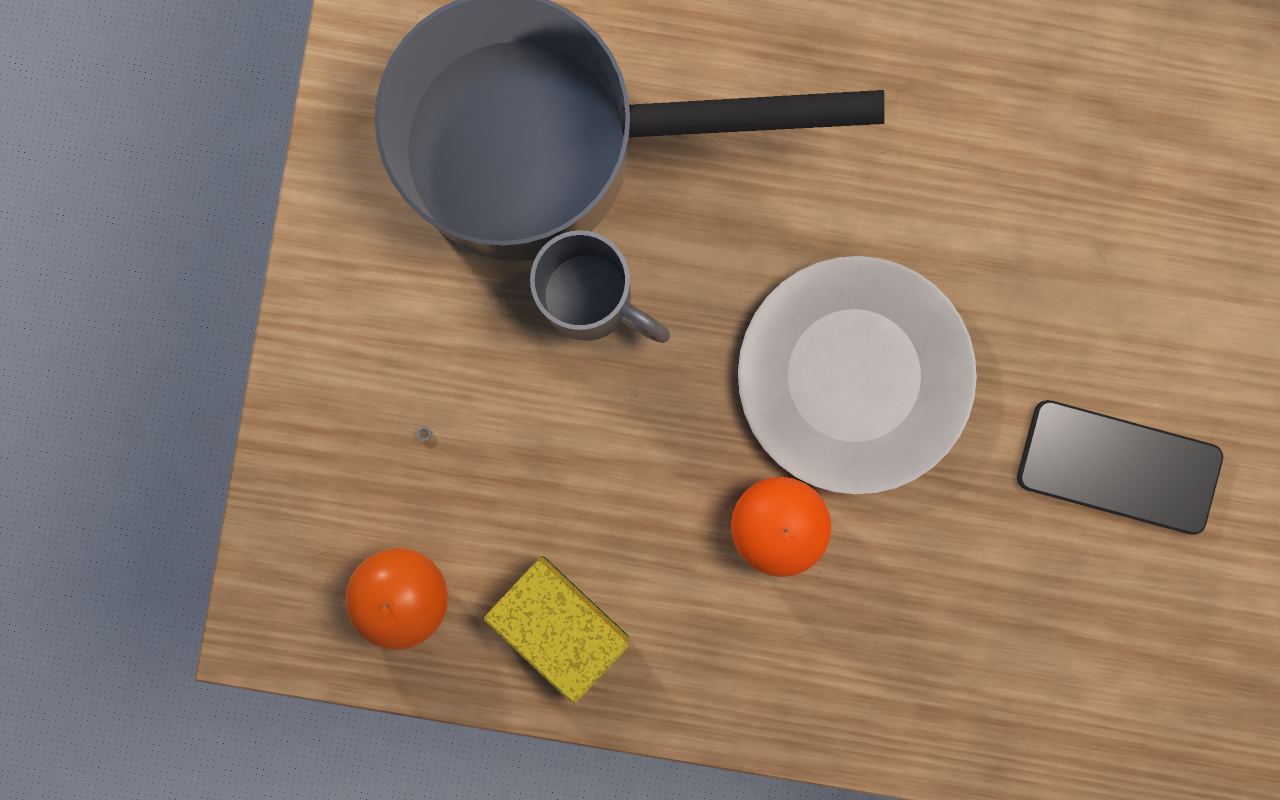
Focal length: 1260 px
1. At what distance from the camera does the phone at (1120,467) appear, in mm? Just the number.
916
2. does the mug at (588,288) sit further than 2000 millimetres away from the lens
Nope.
3. What depth would a depth sensor at the camera report for the sponge at (557,629), in mm? Just the number.
884
4. Give me the range from the camera to the plate at (857,375). Answer in mm. Just the number.
922
